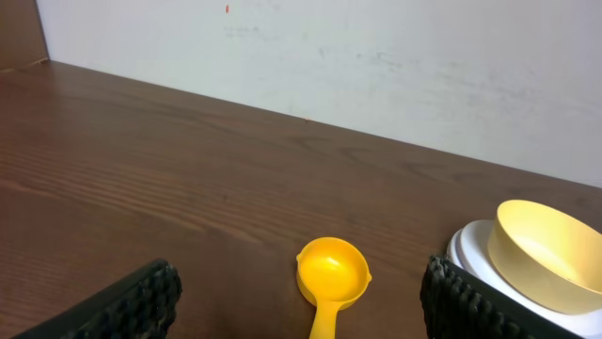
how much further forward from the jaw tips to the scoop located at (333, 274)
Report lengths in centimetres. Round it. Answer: 15 cm along the approach axis.
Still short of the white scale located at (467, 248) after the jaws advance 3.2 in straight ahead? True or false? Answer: True.
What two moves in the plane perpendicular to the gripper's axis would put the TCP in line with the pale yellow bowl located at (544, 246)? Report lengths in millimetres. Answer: Shift 263 mm right and 148 mm down.
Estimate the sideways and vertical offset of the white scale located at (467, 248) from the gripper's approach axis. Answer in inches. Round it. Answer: Go 7 in right and 6 in down.
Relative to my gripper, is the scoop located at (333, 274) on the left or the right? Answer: The answer is right.
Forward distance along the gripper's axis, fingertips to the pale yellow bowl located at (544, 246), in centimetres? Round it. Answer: About 19 cm along the axis.
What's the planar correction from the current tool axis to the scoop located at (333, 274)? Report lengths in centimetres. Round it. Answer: Move the gripper 3 cm right and 15 cm down.
